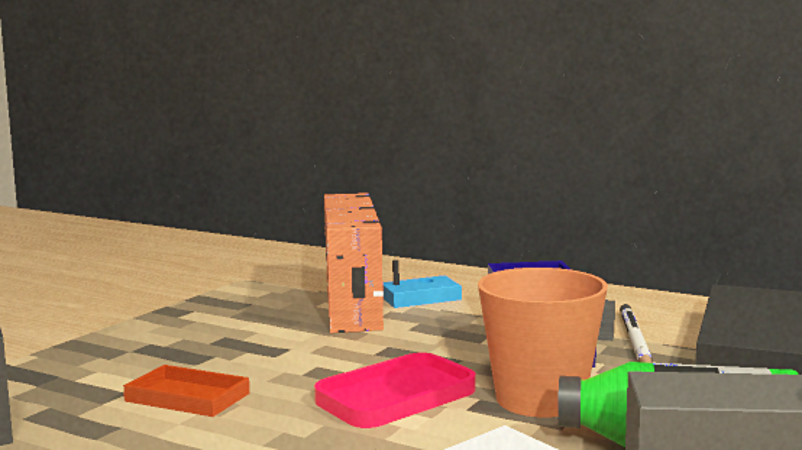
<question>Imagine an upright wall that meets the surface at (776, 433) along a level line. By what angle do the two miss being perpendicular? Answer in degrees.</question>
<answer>90</answer>
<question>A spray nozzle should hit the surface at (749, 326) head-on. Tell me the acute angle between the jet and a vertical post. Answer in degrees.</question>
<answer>0</answer>
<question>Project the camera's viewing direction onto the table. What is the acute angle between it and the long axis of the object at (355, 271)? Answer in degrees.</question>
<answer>6</answer>
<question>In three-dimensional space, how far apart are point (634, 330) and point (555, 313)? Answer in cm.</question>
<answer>18</answer>
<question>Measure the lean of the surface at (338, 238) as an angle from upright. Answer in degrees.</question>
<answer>0</answer>
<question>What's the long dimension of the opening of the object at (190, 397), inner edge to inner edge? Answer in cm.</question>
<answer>7</answer>
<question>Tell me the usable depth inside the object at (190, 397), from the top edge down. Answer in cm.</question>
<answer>1</answer>
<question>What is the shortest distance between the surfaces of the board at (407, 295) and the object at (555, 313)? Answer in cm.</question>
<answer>20</answer>
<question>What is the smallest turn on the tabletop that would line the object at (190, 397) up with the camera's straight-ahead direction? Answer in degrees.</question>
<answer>65</answer>
